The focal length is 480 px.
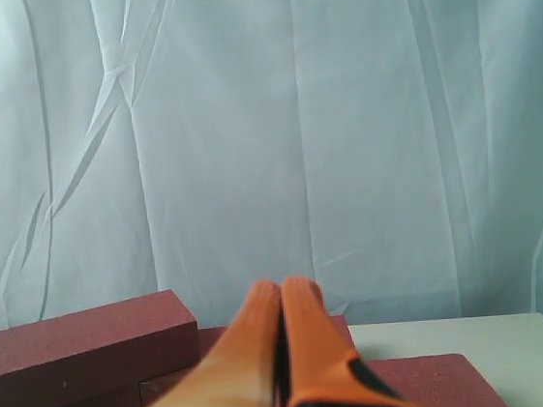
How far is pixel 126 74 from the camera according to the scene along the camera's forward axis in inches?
27.38

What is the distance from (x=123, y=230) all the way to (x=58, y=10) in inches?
13.06

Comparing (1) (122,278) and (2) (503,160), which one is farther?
(1) (122,278)

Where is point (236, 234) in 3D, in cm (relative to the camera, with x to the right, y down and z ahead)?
(-5.4, 4.8, 74.1)

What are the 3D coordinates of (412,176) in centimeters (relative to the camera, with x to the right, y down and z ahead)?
(21.1, -4.1, 70.7)

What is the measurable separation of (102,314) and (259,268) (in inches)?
9.66

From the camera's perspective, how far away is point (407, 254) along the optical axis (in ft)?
2.417

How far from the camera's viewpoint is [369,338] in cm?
68.6

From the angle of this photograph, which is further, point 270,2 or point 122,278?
point 122,278

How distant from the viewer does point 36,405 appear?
487 millimetres

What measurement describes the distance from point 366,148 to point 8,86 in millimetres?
532

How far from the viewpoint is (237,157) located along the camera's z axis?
0.714 meters

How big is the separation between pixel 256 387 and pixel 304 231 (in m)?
0.665

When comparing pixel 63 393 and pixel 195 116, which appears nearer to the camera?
pixel 63 393

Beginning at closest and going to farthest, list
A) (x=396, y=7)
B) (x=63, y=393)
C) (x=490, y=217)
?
(x=63, y=393)
(x=396, y=7)
(x=490, y=217)

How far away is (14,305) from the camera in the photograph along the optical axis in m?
0.780

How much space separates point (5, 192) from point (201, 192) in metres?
0.301

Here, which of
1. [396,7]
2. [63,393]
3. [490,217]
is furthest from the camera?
[490,217]

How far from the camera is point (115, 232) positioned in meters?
0.751

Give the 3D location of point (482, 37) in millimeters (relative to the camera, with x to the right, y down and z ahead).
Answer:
(296, -234, 659)

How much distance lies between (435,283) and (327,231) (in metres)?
0.188

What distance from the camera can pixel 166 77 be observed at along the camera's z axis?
69.2 cm

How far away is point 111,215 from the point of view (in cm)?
74.5
